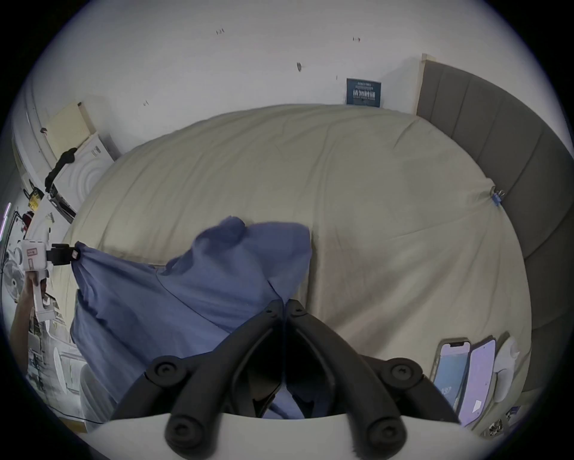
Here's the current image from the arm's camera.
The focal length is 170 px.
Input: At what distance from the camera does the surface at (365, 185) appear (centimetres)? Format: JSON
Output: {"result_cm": 27.8}
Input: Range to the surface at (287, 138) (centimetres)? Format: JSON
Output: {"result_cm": 41.0}
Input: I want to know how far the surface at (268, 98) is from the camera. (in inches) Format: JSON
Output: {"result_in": 27.5}
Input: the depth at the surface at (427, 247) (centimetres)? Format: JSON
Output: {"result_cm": 19.7}
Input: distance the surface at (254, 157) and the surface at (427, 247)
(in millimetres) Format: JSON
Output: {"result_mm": 393}
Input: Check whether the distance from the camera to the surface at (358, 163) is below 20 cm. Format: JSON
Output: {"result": false}
